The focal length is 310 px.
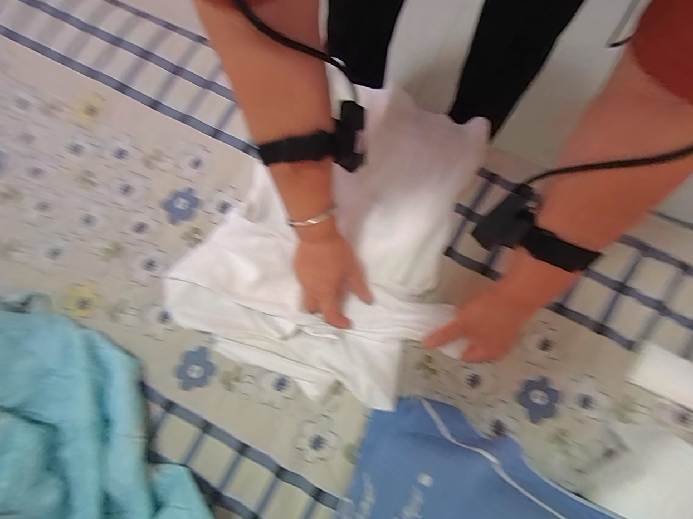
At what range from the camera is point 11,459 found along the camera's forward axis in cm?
36.5

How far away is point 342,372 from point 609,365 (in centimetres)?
35.8

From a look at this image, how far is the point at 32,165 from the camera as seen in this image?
1.607 ft

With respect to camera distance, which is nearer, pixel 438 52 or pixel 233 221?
pixel 233 221

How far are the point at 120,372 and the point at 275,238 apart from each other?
0.277m

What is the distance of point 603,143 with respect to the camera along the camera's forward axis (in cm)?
25.4

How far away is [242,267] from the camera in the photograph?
0.444 meters

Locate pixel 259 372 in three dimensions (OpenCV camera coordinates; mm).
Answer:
(-123, 159, 441)

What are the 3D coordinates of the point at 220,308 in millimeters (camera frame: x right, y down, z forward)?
(-170, 67, 423)

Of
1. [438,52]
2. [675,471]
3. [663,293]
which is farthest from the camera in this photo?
[438,52]

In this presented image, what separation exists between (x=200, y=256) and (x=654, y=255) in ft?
2.110

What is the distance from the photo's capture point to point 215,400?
17.01 inches

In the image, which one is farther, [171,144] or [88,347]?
[171,144]

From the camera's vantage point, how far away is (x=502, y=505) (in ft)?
1.146

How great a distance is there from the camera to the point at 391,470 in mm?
395

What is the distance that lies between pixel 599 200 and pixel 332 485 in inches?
17.40

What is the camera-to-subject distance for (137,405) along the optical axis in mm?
421

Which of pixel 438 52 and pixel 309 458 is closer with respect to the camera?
pixel 309 458

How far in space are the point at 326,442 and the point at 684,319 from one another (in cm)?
52.0

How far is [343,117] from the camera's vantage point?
0.328 m

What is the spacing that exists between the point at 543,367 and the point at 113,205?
669 millimetres

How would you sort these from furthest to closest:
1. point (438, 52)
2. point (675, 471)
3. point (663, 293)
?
1. point (438, 52)
2. point (663, 293)
3. point (675, 471)

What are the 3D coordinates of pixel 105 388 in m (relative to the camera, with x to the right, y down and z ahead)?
(-0.322, 0.173, 0.419)
